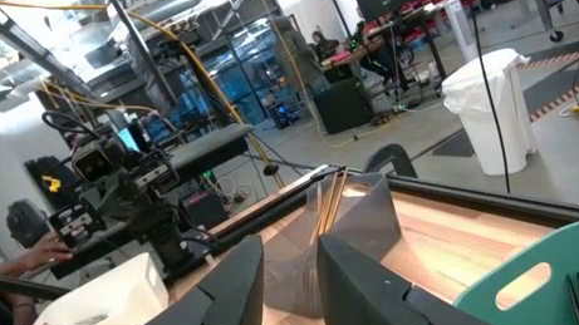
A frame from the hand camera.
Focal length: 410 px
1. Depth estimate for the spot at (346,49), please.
5.12 m
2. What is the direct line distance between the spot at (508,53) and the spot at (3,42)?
4.24 m
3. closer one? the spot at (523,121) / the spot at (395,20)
the spot at (523,121)
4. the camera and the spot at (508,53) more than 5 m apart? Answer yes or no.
no
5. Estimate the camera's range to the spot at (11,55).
3.92 m
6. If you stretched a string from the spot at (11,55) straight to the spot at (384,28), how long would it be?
3.87 m
